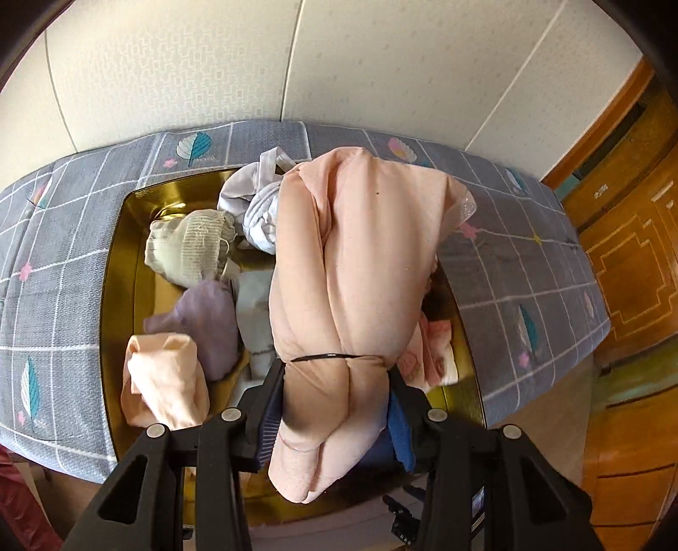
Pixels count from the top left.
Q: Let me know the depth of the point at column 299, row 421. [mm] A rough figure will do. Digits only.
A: 93
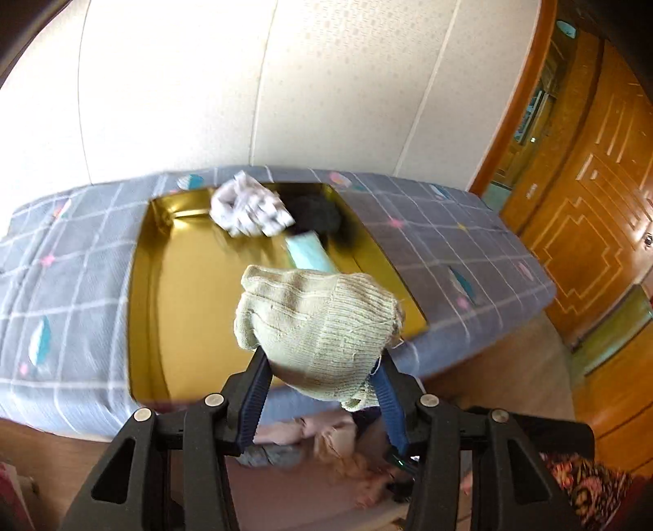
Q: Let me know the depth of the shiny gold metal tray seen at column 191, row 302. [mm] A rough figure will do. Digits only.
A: 257
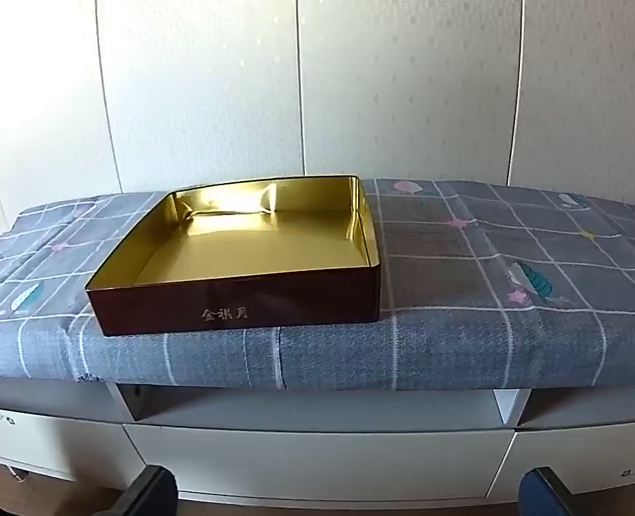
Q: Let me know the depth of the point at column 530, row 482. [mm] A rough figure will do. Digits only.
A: 89
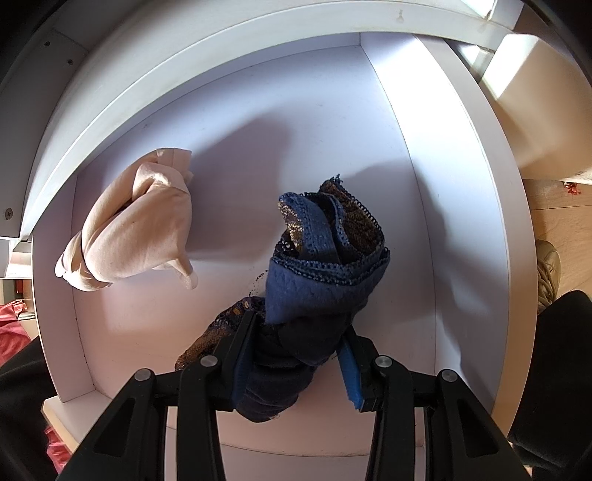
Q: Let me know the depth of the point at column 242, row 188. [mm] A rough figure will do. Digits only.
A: 149
